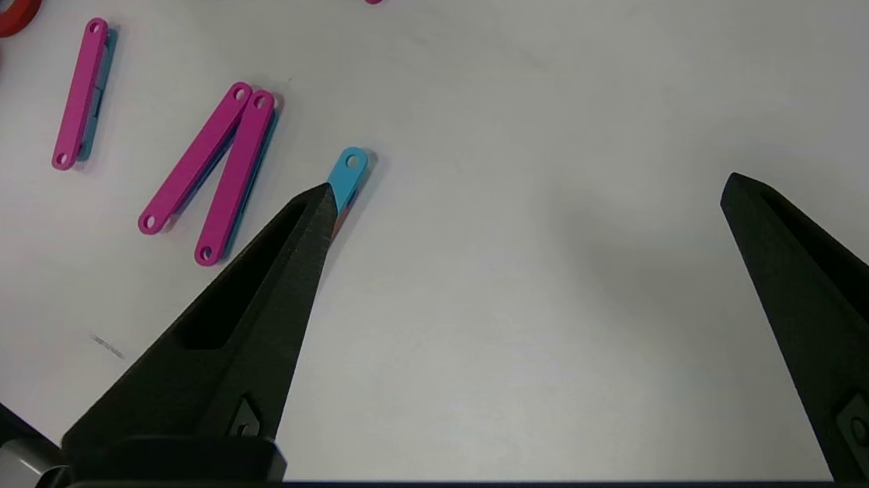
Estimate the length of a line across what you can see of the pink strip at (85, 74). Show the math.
Physical size ≈ 12.8 cm
Opposite edges: (62, 169), (100, 18)
Size in pixels = sqrt((100 - 62)^2 + (169 - 18)^2) = 156 px
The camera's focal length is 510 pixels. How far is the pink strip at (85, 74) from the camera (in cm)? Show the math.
Distance = focal length * physical size / size in pixels = 510 * 12.8 / 156 = 41.8 cm
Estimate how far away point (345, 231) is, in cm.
33.6
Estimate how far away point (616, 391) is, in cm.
27.7
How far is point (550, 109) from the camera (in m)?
0.322
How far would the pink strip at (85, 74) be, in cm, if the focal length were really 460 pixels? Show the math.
Distance = focal length * physical size / size in pixels = 460 * 12.8 / 156 = 37.7 cm
